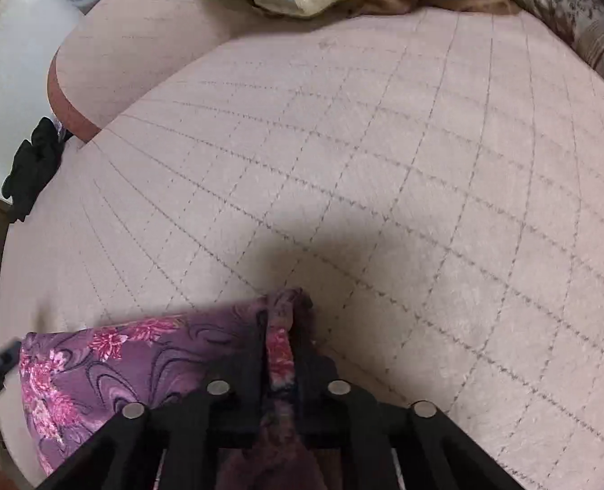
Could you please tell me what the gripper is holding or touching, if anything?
The gripper appears to be holding a piece of purple fabric with a pink floral pattern.
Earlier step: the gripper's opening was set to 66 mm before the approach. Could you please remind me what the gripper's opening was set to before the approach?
The gripper's opening was set to 66 mm before the approach.
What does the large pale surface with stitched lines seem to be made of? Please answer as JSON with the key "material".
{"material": "quilted fabric"}
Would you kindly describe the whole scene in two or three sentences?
A black gripper is at the bottom of the view, with a purple, pink-flowered cloth at its jaws. Behind it is a large pale pink quilted surface, which looks like a bed. A dark item lies near the left edge, and more fabric is partly visible along the top.
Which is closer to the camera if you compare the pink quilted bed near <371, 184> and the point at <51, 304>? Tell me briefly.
Going with the pink quilted bed near <371, 184>.
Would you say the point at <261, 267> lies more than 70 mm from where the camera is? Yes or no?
yes
